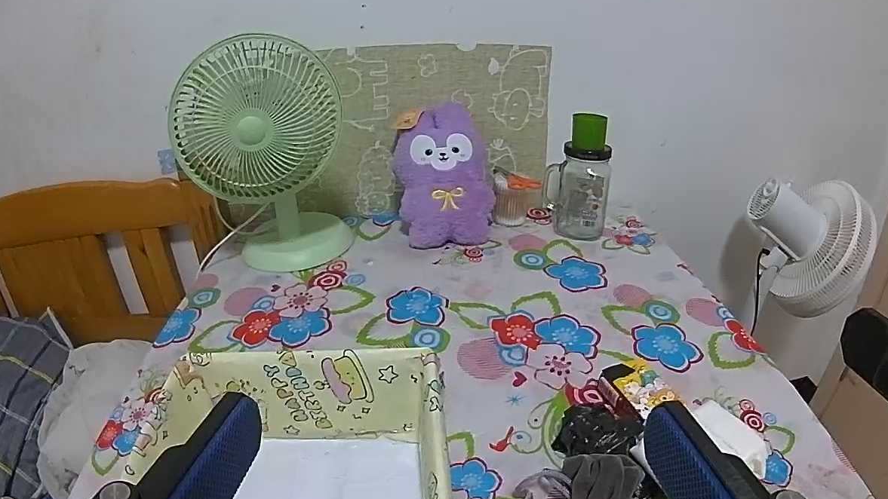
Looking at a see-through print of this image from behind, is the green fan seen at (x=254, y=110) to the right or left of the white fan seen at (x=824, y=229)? right
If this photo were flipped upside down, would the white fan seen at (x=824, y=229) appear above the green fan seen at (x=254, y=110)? yes
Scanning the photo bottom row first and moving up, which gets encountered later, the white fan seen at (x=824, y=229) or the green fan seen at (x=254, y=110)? the green fan
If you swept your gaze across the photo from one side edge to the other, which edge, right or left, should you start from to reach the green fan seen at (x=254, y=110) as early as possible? left
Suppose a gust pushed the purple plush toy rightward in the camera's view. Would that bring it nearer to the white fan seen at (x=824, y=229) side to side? yes
